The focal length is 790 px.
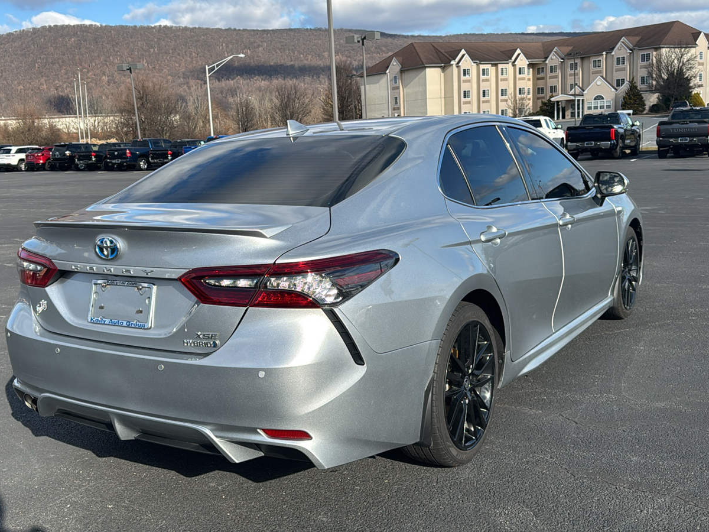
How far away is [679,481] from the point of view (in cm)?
354

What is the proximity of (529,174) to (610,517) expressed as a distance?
2.16m

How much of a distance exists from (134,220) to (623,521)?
2.34 metres

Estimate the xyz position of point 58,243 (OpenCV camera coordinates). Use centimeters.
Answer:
(-132, -10, 345)

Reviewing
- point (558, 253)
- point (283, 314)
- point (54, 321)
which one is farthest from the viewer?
point (558, 253)

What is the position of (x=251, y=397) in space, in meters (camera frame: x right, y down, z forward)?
(-0.39, 0.49, 2.93)

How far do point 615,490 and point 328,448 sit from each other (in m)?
1.34

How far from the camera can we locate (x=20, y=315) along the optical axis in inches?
143

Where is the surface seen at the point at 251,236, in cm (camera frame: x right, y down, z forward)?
(-39, -11, 299)

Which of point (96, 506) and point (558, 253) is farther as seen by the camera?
point (558, 253)

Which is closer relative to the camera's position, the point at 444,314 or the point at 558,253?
the point at 444,314

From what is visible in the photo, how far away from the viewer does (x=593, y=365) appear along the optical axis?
5244 mm

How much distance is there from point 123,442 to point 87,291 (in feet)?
3.79

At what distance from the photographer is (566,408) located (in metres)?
4.46

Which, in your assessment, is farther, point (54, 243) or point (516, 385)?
point (516, 385)

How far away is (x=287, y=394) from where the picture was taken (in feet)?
9.54

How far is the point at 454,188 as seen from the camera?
394 centimetres

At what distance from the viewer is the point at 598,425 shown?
166 inches

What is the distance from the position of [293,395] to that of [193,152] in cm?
218

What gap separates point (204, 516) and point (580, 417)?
214cm

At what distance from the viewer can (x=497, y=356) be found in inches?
157

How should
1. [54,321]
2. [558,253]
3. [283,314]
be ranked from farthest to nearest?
[558,253] → [54,321] → [283,314]

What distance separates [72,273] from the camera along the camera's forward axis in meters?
3.40
